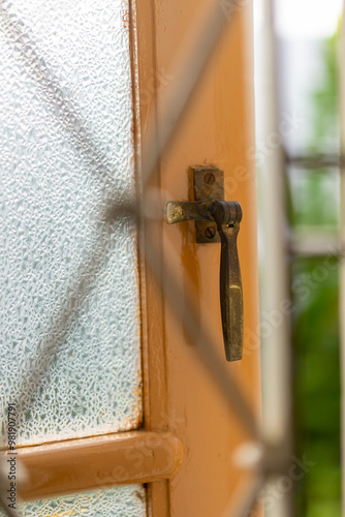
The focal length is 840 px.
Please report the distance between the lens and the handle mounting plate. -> Roughly 56.8 centimeters from the viewpoint.
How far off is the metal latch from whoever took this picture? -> Maybe 54.6 centimeters.
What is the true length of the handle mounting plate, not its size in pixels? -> Around 5.1 centimeters, longest side.
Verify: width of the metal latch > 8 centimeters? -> no
